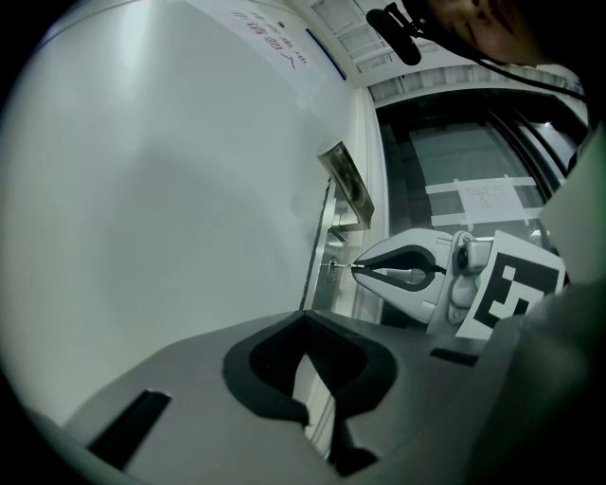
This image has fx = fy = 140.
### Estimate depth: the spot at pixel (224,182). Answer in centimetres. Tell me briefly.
I'd estimate 10 cm.

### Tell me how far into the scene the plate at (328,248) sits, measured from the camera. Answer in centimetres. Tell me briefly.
Approximately 19 cm.

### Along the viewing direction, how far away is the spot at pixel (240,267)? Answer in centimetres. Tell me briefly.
Looks like 11 cm.

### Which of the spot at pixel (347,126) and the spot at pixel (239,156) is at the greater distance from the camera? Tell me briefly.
The spot at pixel (347,126) lies farther out.

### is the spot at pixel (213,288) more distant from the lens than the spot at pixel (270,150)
No.

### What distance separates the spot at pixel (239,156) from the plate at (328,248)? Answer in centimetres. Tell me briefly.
About 15 cm, straight-line.

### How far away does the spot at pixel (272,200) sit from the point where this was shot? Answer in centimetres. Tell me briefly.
Roughly 14 cm.

